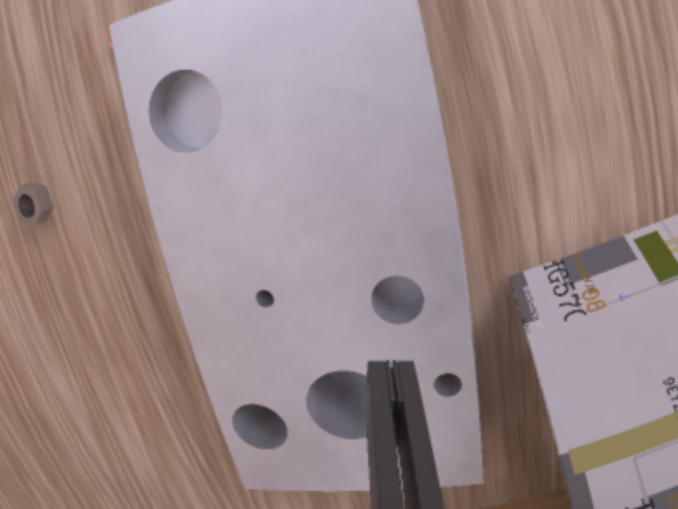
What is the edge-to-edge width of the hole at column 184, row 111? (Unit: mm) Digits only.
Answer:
29
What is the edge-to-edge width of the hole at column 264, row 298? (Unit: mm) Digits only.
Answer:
7
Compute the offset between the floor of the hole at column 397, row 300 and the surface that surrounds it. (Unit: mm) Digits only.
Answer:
17
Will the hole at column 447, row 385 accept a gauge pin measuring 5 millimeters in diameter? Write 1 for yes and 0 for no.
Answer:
1
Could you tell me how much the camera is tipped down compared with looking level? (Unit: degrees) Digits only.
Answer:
68
